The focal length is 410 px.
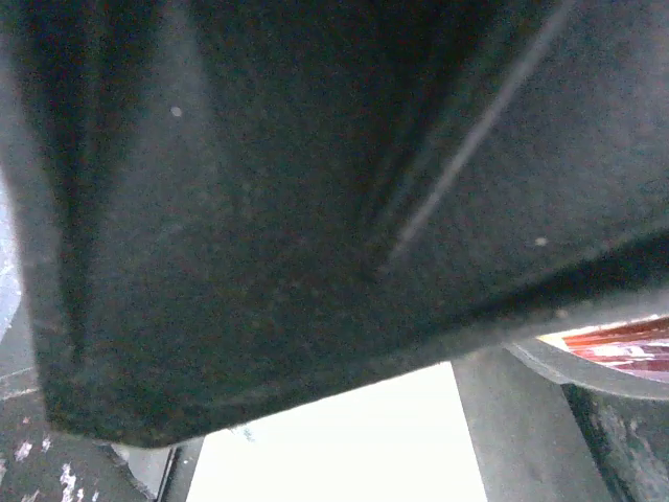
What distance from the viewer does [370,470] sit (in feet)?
0.818

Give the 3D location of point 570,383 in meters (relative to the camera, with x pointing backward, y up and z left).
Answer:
(-0.072, -0.023, -0.041)

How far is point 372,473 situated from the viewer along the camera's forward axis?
24.9cm

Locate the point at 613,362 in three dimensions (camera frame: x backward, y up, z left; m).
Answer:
(-0.239, -0.064, -0.162)

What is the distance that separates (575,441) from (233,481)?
227 millimetres

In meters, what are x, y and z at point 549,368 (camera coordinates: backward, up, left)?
(-0.081, -0.023, -0.042)

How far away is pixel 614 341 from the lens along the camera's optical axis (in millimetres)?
244

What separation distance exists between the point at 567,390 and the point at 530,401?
0.047ft

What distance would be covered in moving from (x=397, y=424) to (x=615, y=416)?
221 millimetres

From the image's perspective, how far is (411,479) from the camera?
249mm

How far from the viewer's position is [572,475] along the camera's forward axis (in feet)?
0.230

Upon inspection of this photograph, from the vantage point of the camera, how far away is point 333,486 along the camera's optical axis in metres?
0.245

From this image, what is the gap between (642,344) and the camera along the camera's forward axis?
9.55 inches

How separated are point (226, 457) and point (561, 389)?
0.228 metres

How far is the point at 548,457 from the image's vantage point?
77 mm

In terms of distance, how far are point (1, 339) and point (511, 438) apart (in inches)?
12.04

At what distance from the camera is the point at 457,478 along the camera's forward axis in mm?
251

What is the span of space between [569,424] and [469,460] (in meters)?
0.217
